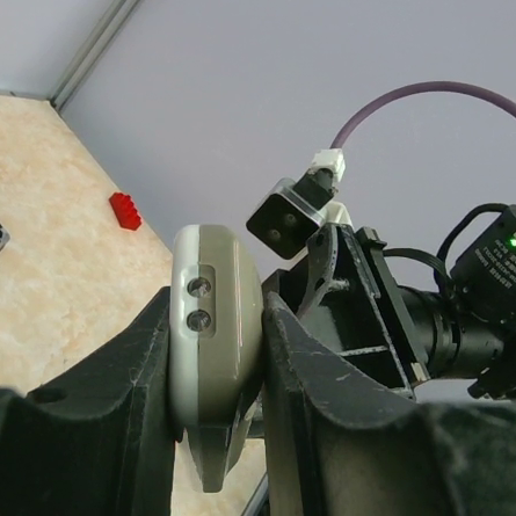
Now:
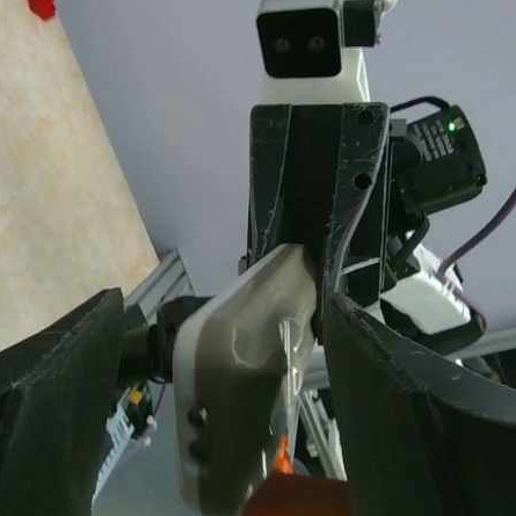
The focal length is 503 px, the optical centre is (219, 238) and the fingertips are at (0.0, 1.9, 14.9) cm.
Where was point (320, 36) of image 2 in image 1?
[289, 213]
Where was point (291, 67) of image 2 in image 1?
[292, 246]
